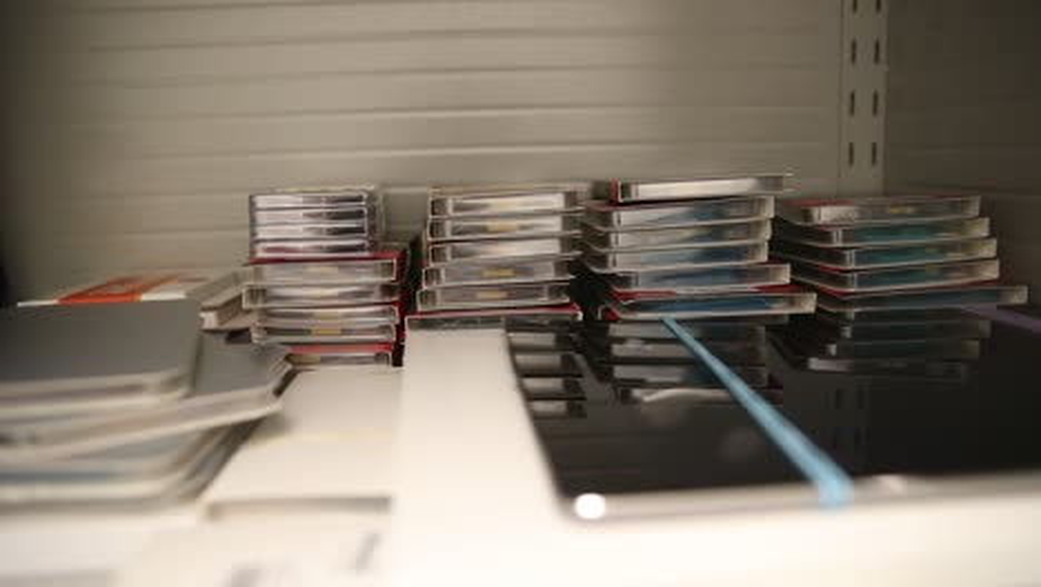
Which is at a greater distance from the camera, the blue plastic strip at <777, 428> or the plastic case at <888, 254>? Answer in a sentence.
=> That would be the plastic case.
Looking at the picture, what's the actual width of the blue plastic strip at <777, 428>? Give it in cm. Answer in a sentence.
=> I'd estimate 1.1 cm.
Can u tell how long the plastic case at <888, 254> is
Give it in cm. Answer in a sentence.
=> That's around 15.3 cm.
